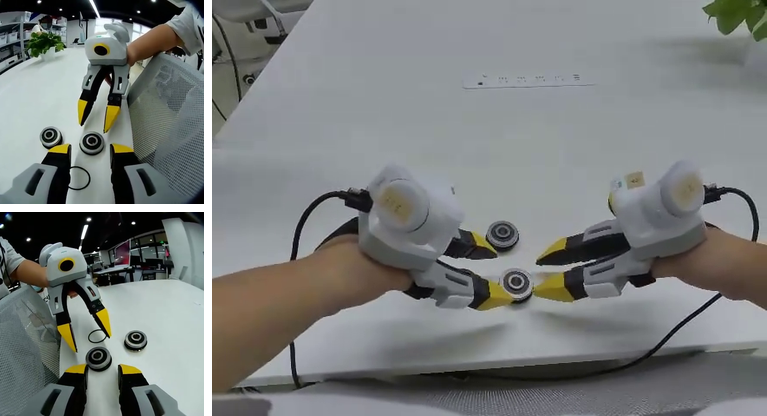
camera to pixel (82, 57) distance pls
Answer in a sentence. Pixel (82, 57) sits about 697 millimeters away.
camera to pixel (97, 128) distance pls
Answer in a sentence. Pixel (97, 128) sits about 180 millimeters away.
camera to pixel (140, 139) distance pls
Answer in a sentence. Pixel (140, 139) sits about 174 millimeters away.
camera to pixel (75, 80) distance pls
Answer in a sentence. Pixel (75, 80) sits about 335 millimeters away.
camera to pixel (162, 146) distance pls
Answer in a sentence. Pixel (162, 146) sits about 126 millimeters away.
